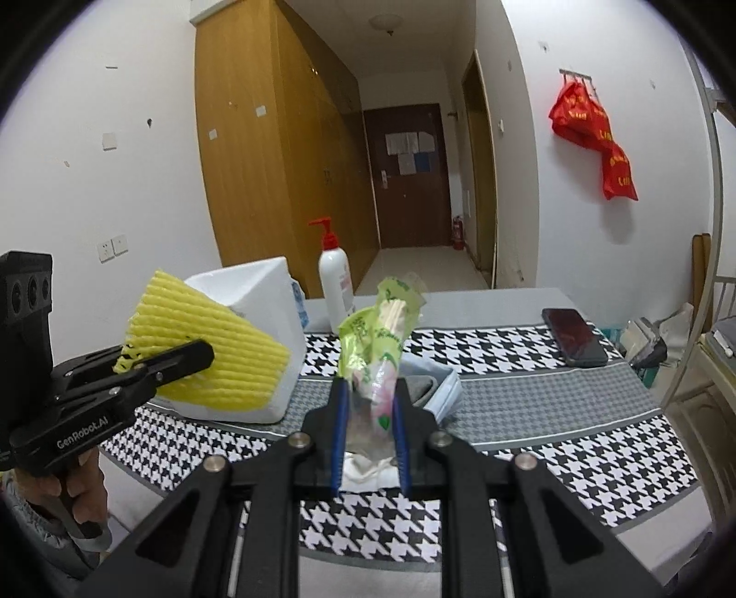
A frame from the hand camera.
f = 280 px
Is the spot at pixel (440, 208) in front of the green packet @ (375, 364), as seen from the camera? nope
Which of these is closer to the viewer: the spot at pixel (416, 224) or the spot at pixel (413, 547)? spot at pixel (413, 547)
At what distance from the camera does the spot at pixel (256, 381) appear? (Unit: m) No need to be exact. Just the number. 0.2
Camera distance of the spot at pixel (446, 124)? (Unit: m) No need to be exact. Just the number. 3.0
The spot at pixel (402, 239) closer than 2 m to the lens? nope
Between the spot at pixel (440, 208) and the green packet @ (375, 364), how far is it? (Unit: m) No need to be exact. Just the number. 3.9
